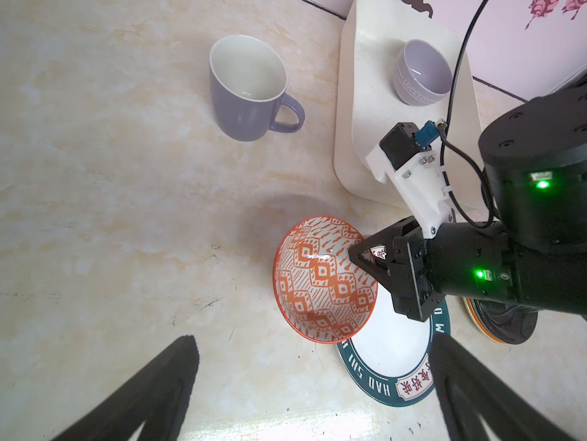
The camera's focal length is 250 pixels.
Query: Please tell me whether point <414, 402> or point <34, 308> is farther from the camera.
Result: Point <414, 402>
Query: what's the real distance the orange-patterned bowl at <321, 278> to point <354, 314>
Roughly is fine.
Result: 5 centimetres
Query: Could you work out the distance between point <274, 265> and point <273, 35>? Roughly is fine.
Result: 38 centimetres
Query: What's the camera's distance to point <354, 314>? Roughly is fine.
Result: 26 centimetres
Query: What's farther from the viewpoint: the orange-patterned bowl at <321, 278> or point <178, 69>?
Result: Point <178, 69>
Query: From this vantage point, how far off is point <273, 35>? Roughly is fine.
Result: 41 centimetres
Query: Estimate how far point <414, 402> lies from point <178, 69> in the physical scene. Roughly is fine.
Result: 50 centimetres
